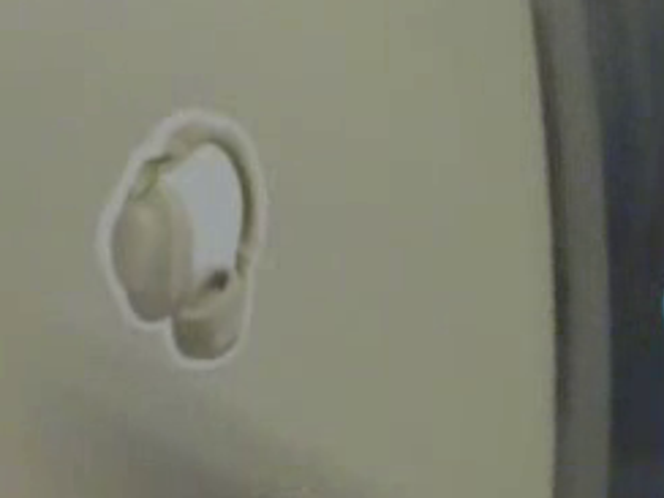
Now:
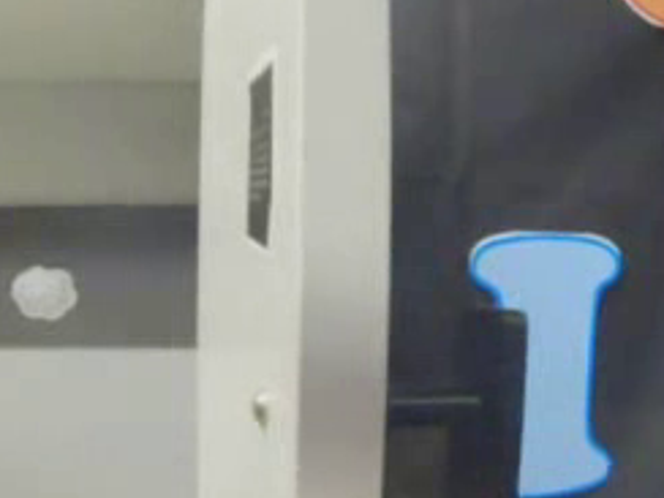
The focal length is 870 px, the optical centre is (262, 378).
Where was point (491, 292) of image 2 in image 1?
out of view
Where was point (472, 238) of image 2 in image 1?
out of view
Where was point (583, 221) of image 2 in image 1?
out of view
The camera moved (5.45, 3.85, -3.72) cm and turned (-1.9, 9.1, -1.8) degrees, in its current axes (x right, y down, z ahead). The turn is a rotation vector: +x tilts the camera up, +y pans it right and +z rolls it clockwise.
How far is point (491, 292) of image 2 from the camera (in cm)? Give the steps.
In image 1: out of view, so can't triangulate
Estimated depth: about 96.9 cm
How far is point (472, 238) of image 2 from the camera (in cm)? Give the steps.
In image 1: out of view, so can't triangulate
Estimated depth: about 96.2 cm
